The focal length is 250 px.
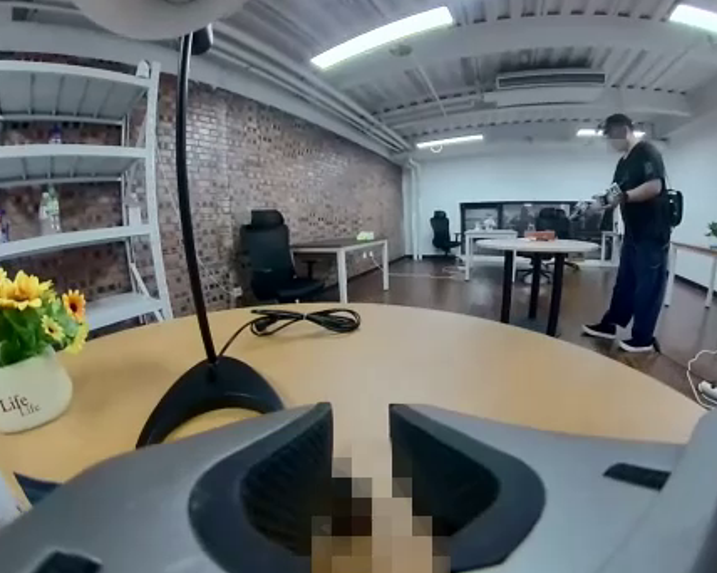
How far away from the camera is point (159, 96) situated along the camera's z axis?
1.43 meters

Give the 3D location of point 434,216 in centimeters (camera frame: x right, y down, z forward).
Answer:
(169.9, -154.1, 537.1)

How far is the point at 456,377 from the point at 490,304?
9.540 feet

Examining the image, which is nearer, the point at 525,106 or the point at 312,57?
the point at 312,57

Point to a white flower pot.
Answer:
[24, 392]

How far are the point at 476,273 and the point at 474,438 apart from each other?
4.75m

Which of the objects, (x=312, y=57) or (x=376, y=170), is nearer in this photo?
(x=312, y=57)

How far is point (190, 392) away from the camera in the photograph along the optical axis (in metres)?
0.24

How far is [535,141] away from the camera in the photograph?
3.96 metres

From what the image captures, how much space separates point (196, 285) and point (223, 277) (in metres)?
2.23

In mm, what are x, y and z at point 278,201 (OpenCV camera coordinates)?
(-914, -968, 2731)

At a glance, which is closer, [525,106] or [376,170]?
[525,106]

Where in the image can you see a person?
(639, 245)

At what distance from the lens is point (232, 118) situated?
81.05 inches

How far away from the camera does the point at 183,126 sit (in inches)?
8.15

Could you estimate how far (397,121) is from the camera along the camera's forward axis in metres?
3.92

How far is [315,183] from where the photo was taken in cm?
324.9

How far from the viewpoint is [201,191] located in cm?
193.8

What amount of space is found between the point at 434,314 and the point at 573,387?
287 millimetres
